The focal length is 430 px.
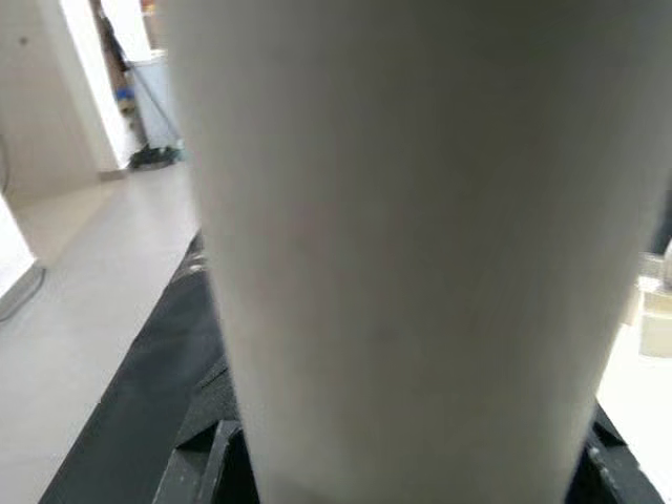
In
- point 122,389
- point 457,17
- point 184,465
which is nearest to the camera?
point 457,17

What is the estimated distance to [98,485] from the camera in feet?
0.70

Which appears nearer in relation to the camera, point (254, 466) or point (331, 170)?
point (331, 170)

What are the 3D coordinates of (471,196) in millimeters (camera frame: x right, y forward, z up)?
(13, 40, 5)

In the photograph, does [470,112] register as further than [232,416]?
No

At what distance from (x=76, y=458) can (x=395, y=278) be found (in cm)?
26.1

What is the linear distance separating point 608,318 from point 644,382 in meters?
0.25

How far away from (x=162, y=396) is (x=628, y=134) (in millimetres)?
279

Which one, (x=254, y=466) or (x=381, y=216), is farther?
(x=254, y=466)

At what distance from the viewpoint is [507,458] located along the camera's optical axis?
2.29 inches

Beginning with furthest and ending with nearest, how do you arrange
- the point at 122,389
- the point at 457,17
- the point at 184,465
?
1. the point at 122,389
2. the point at 184,465
3. the point at 457,17

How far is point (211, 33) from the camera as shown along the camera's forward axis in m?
0.04

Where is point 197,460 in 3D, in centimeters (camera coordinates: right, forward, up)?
(-2.0, 6.2, -3.1)

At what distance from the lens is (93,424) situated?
0.25m

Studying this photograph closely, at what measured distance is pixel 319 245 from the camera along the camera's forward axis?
44 millimetres

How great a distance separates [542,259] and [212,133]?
0.118 feet

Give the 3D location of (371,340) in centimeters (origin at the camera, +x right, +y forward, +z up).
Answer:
(0.4, 4.8, -1.0)

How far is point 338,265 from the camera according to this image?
4.4 centimetres

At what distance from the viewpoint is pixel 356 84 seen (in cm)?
3.7

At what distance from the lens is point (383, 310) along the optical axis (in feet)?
0.15

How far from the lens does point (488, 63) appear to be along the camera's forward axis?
3.6 centimetres
